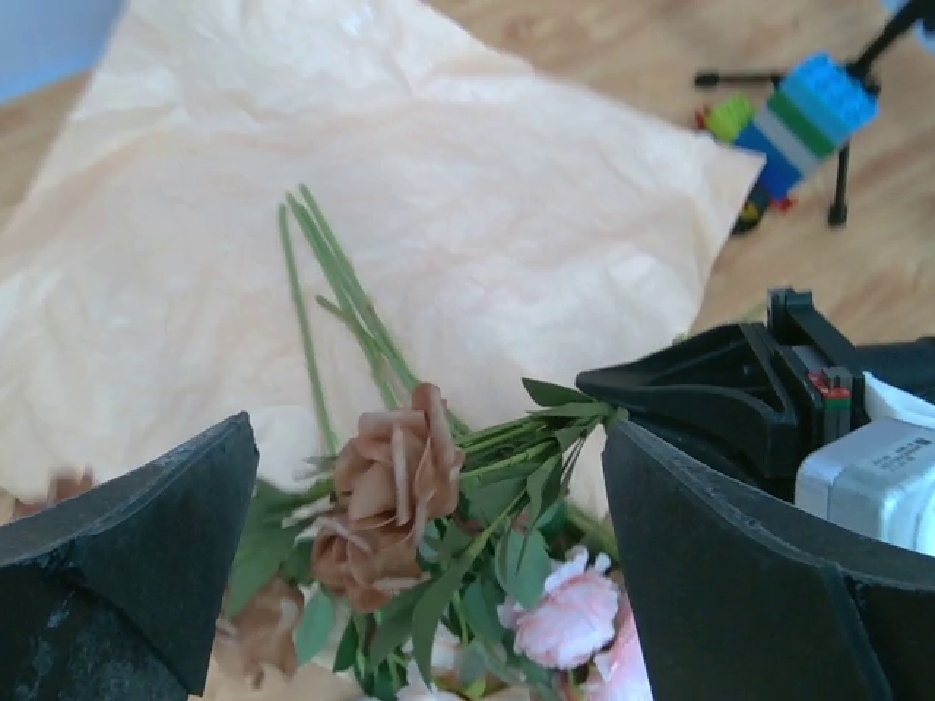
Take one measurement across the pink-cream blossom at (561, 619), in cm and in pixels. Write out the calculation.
Actual size: about 6.8 cm
Edges: (520, 652), (611, 581)
Size in the image = sqrt((611 - 520)^2 + (652 - 581)^2) = 115 px
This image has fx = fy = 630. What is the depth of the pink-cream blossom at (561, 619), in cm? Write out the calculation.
Depth = focal length * actual size / size in the image = 630 * 6.8 / 115 = 37.3 cm
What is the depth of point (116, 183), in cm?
52.9
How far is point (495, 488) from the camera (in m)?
0.25
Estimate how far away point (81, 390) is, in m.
0.47
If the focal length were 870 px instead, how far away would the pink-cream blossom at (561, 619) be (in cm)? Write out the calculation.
Depth = focal length * actual size / size in the image = 870 * 6.8 / 115 = 51.4 cm
